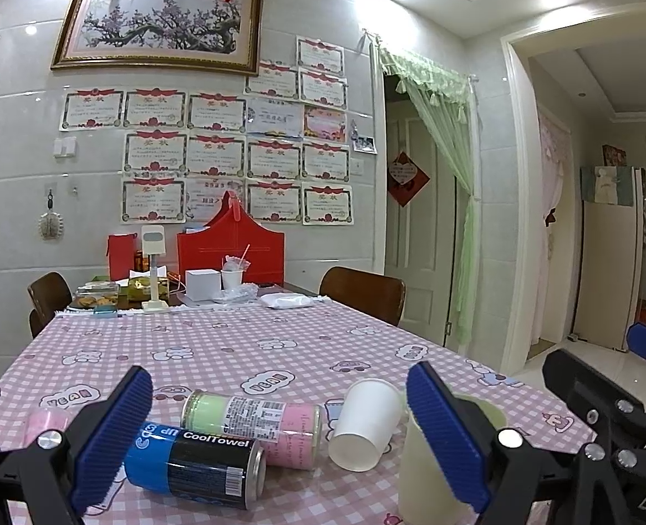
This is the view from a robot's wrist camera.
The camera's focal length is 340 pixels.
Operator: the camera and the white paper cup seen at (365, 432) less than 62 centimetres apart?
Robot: yes
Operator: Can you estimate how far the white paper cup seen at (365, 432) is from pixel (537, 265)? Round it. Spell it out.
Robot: two hundred thirty-three centimetres
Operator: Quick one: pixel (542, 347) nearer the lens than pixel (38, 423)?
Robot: no
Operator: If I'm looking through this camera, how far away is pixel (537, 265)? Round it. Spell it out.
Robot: two hundred eight centimetres
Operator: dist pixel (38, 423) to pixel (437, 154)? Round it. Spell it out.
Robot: two hundred fifty-nine centimetres
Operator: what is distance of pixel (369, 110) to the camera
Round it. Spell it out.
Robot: one hundred seventy-four centimetres
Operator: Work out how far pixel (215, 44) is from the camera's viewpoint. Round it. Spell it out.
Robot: one hundred twenty-nine centimetres
